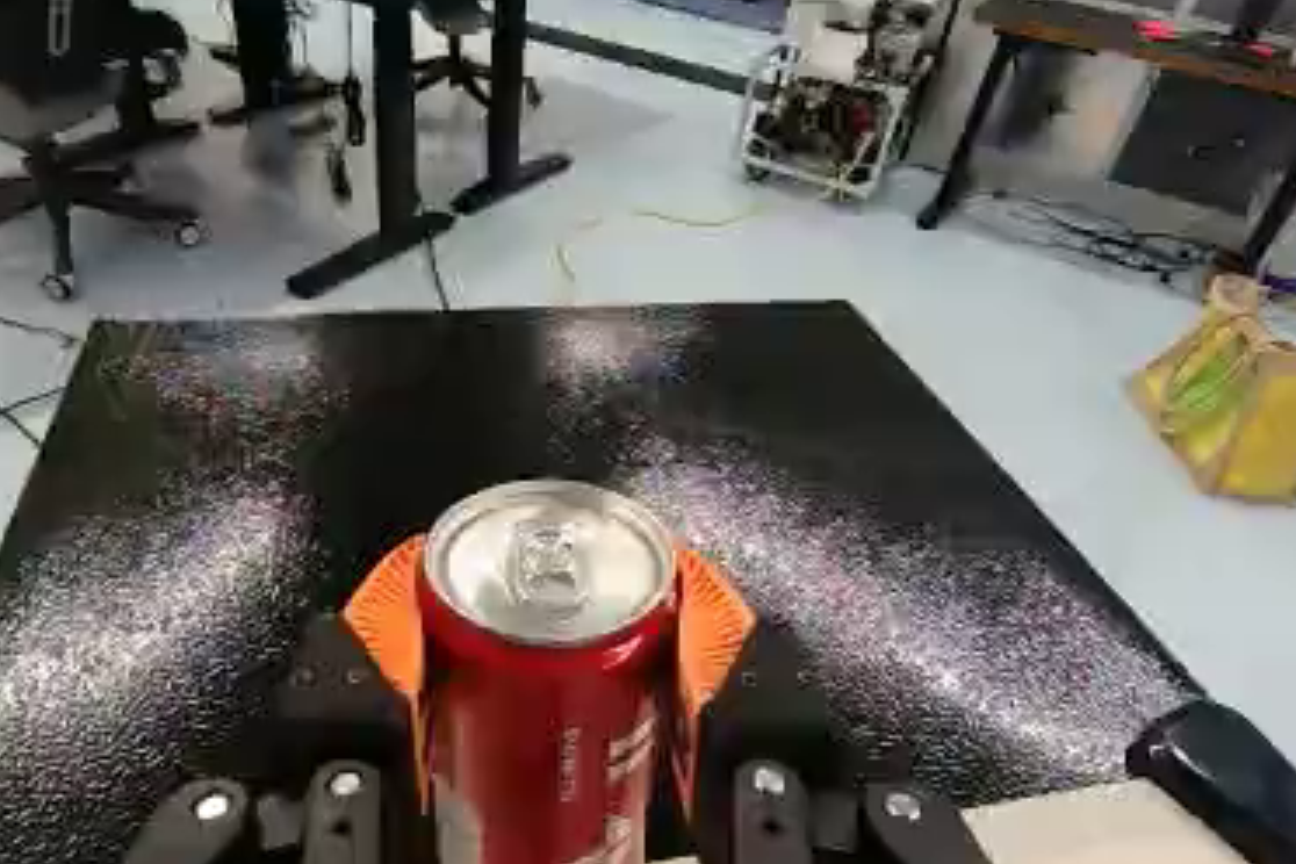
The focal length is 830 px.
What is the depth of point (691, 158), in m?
3.06
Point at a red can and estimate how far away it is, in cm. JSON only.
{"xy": [545, 576], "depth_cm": 17.3}
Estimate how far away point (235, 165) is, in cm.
263.9
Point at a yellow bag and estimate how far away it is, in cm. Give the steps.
Pixel: (1242, 402)
Edge pixels: (1192, 467), (1286, 342)
Size in the image = √((1286 - 1192)² + (467 - 342)²) = 156 px
True size ≈ 30.7 cm
Distance = focal length · true size / size in the image = 830 · 30.7 / 156 = 163.3 cm
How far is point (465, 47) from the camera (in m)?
3.55
